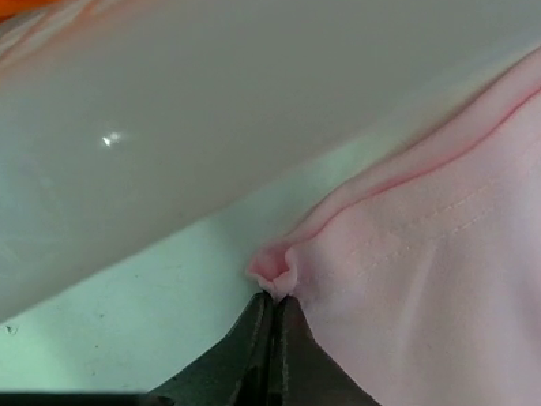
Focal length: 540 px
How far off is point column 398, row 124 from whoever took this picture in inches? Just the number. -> 5.6
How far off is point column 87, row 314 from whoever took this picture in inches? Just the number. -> 6.0
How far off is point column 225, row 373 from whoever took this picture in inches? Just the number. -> 3.5
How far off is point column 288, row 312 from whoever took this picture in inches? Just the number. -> 4.9
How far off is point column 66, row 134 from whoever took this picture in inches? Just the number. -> 5.5
